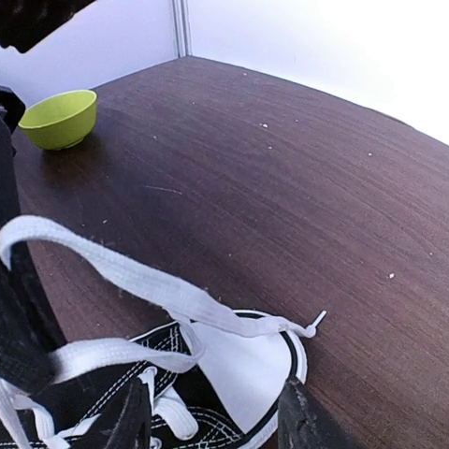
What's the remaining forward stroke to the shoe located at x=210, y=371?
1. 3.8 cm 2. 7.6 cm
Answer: 1. 3.8 cm
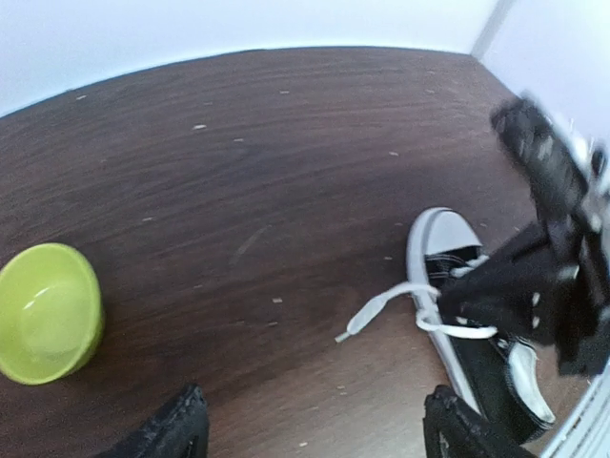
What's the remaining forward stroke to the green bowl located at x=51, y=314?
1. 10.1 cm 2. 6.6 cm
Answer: 1. 10.1 cm
